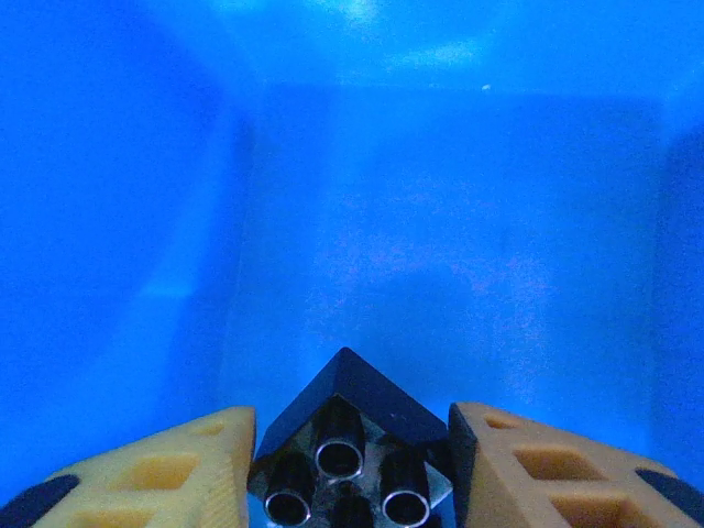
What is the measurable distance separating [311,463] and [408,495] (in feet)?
0.065

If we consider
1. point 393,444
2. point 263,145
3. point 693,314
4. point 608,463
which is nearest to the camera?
point 608,463

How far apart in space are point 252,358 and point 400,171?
7.6 cm

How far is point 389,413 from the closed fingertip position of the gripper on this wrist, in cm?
0.8

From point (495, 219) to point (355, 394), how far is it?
71 millimetres

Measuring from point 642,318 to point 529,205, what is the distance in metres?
0.045

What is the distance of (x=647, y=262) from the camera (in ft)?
0.404

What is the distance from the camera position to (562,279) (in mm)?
127

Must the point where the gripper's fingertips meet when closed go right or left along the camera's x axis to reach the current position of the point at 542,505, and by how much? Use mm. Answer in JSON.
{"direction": "right", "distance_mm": 24}

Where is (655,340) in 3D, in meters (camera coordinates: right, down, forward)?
(0.087, 0.021, 0.121)

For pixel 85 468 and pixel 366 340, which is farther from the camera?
pixel 366 340

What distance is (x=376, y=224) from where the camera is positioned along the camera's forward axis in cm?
13.6

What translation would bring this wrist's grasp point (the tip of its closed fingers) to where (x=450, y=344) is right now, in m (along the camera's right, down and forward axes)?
(0.030, -0.011, 0.038)

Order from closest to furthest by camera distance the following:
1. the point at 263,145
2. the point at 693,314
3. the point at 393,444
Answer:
the point at 393,444 → the point at 693,314 → the point at 263,145

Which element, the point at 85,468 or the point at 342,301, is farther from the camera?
the point at 342,301

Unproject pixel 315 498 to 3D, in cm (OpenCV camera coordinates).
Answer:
(-0.6, 4.7, 8.7)

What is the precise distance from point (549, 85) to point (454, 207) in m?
0.046

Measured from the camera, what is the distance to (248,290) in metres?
0.141

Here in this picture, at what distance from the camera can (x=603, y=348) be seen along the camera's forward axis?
0.124 m

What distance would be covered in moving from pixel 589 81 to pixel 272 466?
0.438 ft

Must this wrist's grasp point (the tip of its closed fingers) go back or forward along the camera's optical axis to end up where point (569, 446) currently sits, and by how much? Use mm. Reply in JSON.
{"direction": "back", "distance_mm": 23}

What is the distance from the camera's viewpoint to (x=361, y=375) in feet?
0.342

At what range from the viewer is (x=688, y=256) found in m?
0.116

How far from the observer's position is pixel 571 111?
0.129 meters

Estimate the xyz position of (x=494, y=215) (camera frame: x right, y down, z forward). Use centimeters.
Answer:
(4.5, -1.5, 13.1)

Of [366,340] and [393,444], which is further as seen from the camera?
[366,340]

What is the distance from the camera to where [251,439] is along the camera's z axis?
80 millimetres
